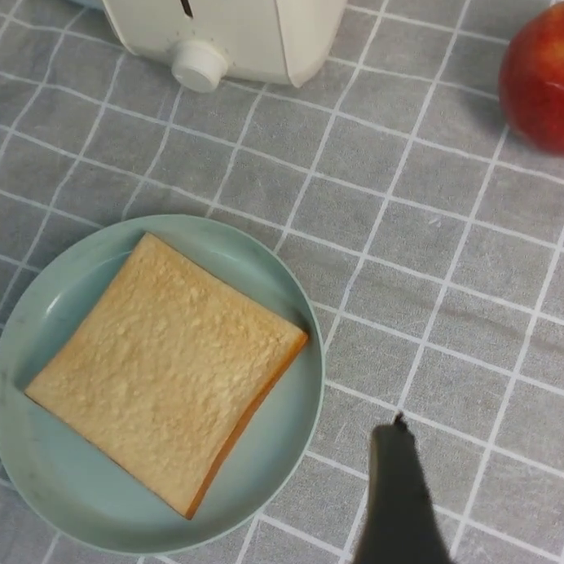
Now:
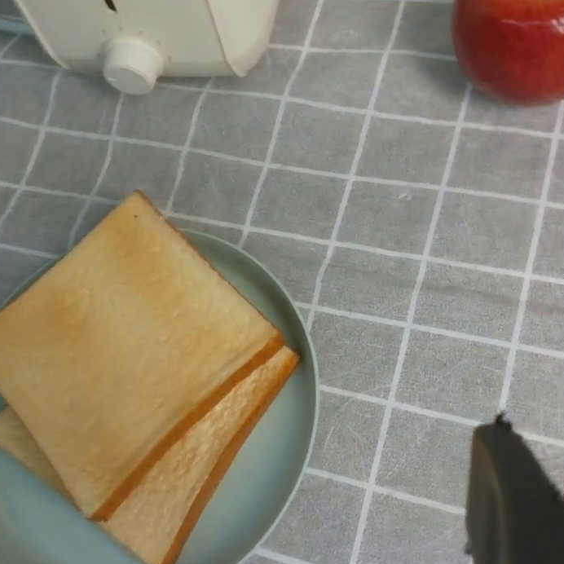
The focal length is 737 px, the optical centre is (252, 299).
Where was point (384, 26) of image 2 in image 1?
[435, 55]
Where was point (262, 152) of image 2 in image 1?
[308, 159]
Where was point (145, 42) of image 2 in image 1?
[214, 48]
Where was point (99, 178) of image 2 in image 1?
[154, 161]
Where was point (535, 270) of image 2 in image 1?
[543, 309]
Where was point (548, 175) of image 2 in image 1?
out of view
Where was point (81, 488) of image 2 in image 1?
[116, 445]
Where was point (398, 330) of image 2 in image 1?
[414, 345]
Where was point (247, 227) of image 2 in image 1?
[287, 229]
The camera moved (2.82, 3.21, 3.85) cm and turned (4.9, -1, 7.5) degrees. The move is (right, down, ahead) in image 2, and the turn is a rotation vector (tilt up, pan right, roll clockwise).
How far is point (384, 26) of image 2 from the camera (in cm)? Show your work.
Same point in image 1: (435, 55)
Lens distortion: small
Corrected for the turn = (435, 55) rotated by (-4.9, 1, -7.5) degrees = (415, 100)
Disparity in y = 100 − 26 = 74 px
Pixels from centre = 100 − 299 = -199 px
Depth = (focal length × move down − pixels from centre × move ahead) / disparity = (737 × 3.21 − (-199) × 3.85) / 74 = (2365.77 − (-766.15)) / 74 = 3131.92 / 74 = 42.3 cm
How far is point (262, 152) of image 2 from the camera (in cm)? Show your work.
Same point in image 1: (308, 159)
Lens distortion: small
Corrected for the turn = (308, 159) rotated by (-4.9, 1, -7.5) degrees = (306, 216)
Disparity in y = 216 − 152 = 64 px
Pixels from centre = 216 − 299 = -83 px
Depth = (focal length × move down − pixels from centre × move ahead) / disparity = (737 × 3.21 − (-83) × 3.85) / 64 = (2365.77 − (-319.55)) / 64 = 2685.32 / 64 = 42.0 cm
